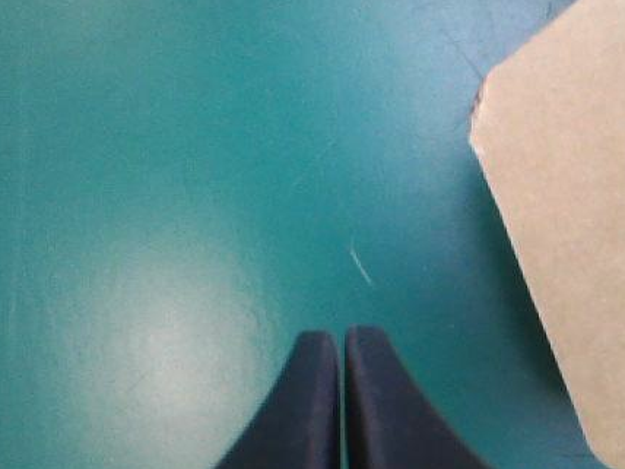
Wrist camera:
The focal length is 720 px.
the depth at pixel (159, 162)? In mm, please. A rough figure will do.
291
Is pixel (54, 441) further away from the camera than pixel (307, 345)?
Yes.
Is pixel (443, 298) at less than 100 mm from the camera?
No.
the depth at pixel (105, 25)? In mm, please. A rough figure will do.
297
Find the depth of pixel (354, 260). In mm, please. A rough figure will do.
275
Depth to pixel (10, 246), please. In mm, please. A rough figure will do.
302
